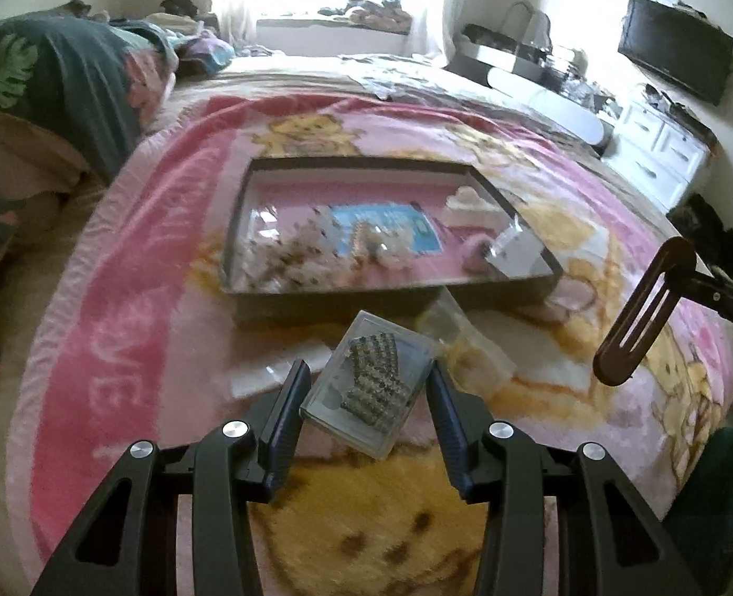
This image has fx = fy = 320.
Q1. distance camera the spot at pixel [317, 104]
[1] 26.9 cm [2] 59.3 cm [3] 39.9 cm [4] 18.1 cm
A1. [2]

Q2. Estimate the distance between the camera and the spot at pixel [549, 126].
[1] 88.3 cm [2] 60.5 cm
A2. [1]

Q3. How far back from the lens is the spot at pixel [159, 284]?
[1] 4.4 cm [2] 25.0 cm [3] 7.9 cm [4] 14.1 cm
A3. [2]

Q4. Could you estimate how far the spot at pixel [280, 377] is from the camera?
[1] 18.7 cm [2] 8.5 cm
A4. [1]

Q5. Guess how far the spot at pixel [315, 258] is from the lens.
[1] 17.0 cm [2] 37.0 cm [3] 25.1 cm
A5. [3]

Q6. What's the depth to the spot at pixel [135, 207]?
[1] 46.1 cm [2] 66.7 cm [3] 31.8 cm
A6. [3]

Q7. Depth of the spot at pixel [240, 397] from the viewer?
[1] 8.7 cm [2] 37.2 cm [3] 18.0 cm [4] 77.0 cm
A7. [3]

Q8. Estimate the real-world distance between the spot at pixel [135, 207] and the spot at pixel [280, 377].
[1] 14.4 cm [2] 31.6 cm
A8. [2]

